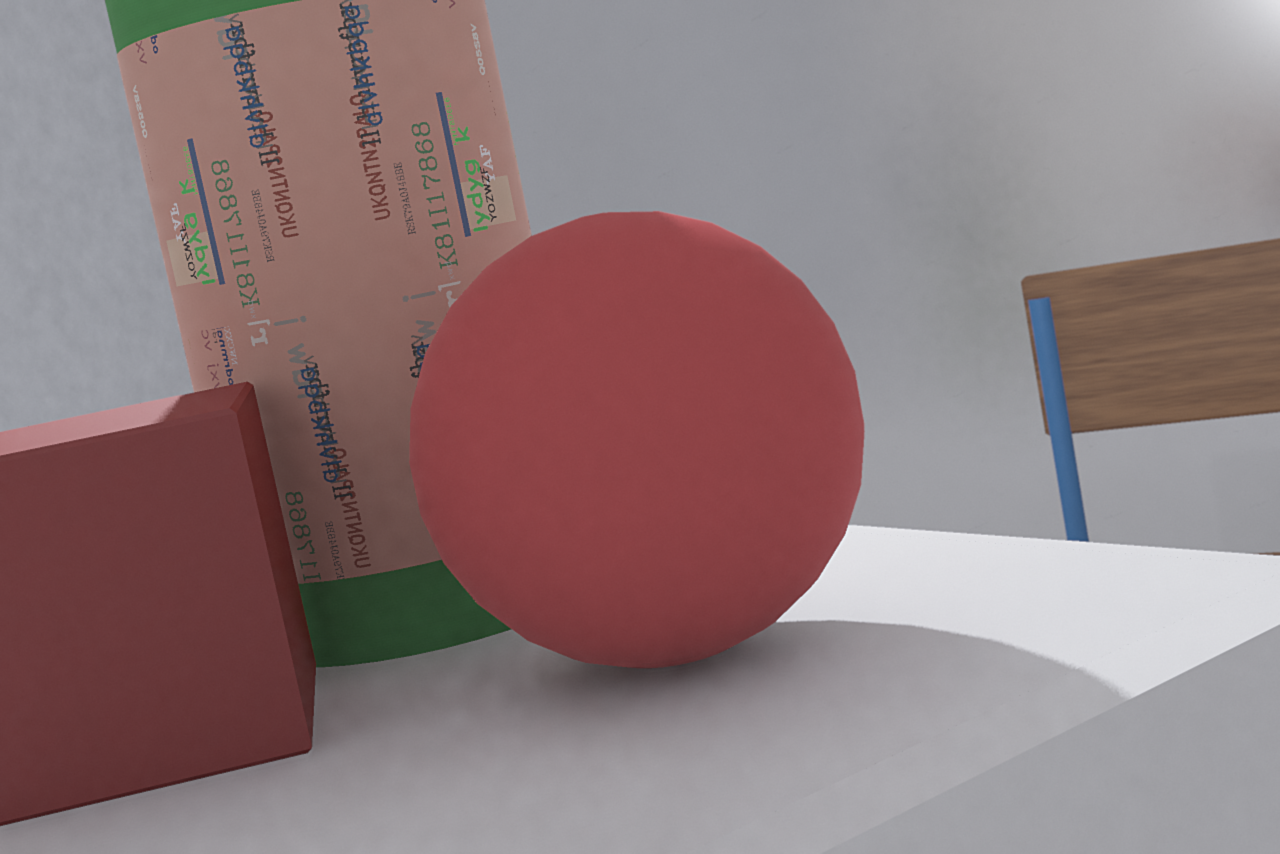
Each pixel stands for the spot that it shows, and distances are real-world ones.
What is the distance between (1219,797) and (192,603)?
13.8 cm

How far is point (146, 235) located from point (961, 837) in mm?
4702

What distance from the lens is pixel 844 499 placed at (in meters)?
0.24

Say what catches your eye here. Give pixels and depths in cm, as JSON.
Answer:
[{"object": "ball", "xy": [637, 439], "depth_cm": 22.0}]

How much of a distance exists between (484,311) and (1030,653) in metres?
0.09

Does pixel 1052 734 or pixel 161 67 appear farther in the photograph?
pixel 161 67

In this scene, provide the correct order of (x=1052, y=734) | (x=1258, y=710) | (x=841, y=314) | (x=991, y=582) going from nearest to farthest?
(x=1052, y=734), (x=1258, y=710), (x=991, y=582), (x=841, y=314)

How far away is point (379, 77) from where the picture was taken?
0.922 feet

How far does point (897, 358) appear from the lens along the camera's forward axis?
3868 millimetres

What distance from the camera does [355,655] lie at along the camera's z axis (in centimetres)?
29.1

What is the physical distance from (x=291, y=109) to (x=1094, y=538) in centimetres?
363.9

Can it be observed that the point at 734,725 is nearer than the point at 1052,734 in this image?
No

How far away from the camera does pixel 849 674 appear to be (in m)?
0.23

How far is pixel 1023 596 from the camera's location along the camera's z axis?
10.02 inches

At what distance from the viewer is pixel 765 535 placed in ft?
0.75

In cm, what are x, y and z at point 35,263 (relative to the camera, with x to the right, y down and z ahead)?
(-150.9, -40.8, 430.0)

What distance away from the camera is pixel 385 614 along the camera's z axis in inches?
11.39

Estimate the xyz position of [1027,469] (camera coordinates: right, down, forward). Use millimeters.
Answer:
(852, 93, 3786)
